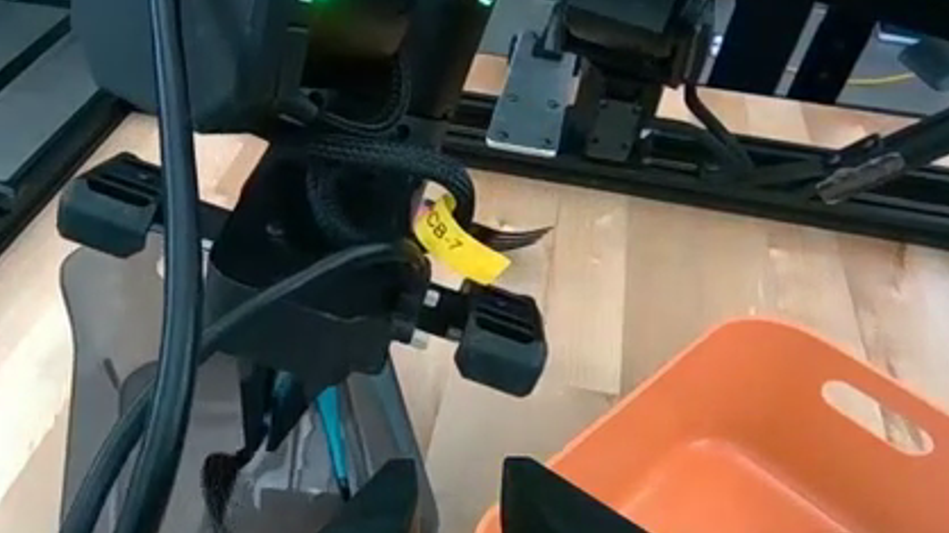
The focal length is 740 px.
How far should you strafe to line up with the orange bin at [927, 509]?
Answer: 0.219 m to the right.
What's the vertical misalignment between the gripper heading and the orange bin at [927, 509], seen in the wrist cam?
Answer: 0.111 m down.
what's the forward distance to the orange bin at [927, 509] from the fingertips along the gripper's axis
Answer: 0.174 m.
